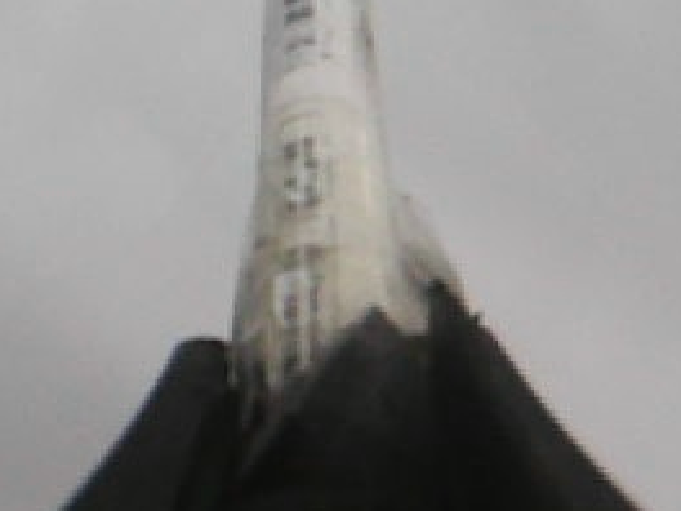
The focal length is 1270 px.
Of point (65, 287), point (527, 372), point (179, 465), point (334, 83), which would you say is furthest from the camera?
point (65, 287)

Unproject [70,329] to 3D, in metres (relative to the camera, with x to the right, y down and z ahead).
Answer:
(-0.076, 0.020, 0.363)

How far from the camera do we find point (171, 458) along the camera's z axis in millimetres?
95

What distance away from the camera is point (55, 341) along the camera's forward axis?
367 millimetres

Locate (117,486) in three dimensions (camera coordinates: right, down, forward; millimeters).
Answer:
(-16, 16, 91)

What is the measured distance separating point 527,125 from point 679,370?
0.064 meters

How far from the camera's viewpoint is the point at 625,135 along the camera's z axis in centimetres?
28.1

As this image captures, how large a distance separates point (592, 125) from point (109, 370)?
0.512ft

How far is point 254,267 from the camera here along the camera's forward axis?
0.417 feet

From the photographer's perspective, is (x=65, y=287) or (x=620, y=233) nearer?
(x=620, y=233)

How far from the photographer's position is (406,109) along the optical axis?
301 mm

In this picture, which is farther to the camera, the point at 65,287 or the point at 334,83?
the point at 65,287

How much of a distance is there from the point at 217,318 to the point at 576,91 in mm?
116

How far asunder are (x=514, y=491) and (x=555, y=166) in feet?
0.680

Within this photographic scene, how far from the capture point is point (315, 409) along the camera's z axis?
0.326 ft

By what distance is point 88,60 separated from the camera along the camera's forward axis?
0.334 m

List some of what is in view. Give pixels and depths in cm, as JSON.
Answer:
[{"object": "marker", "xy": [313, 117], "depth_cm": 14.5}]

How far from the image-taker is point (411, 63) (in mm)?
296
